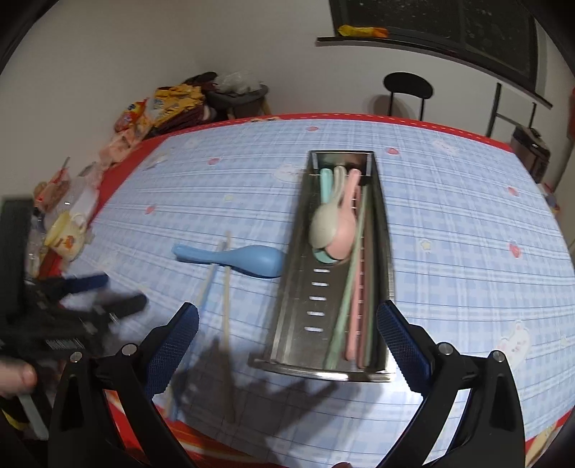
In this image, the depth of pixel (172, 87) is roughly 824 mm.
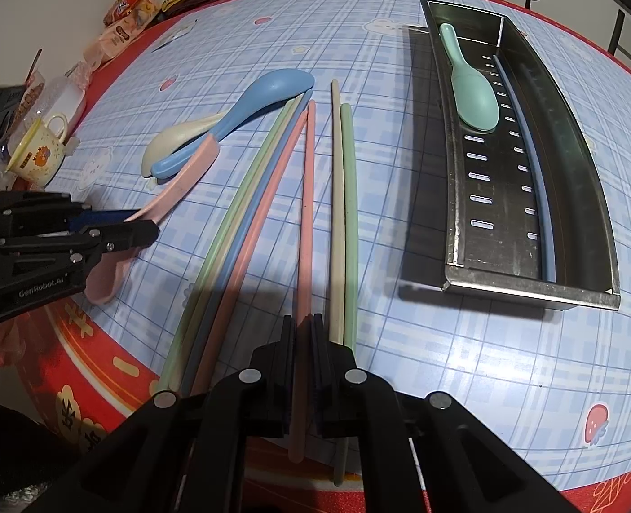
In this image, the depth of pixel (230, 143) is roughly 188 mm.
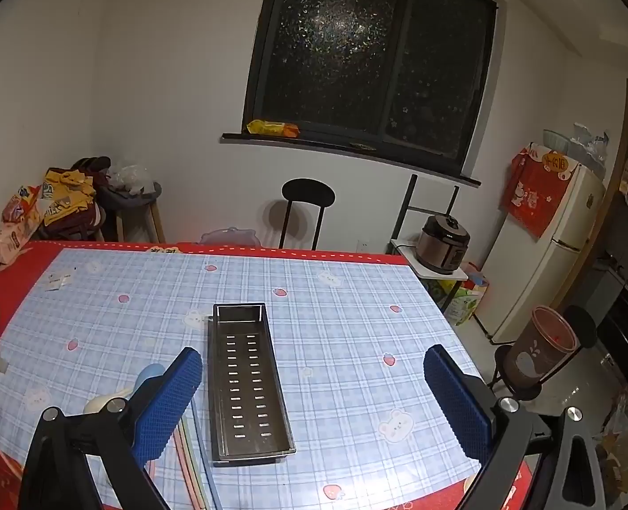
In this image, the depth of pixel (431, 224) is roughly 1395 mm.
